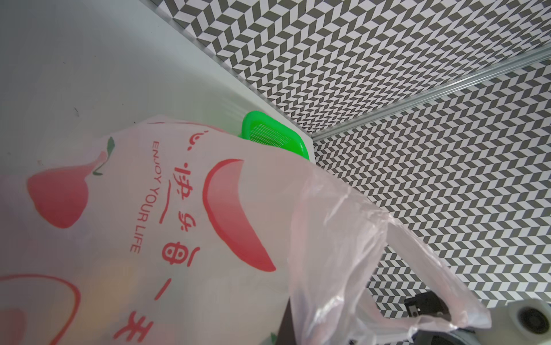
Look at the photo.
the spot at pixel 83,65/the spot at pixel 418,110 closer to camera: The spot at pixel 83,65
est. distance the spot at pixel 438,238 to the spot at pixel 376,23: 65.9 cm
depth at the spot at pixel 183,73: 37.6 cm
